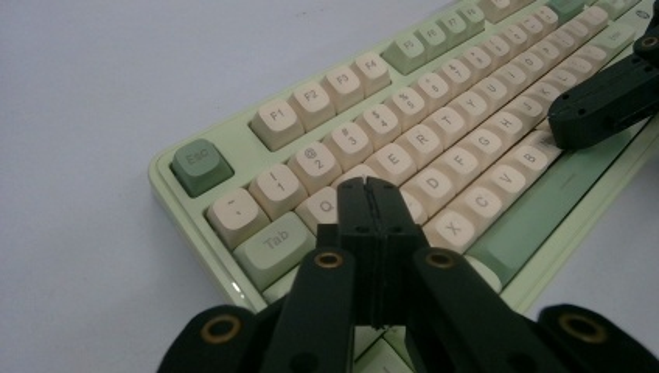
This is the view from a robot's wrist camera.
### In this image, is the green Esc key seen at 199,167 narrower than 8 mm?
no

### Measure the straight-line distance from the keyboard seen at 420,114 to the green Esc key seen at 199,167. Use millimetres. Just the number.
103

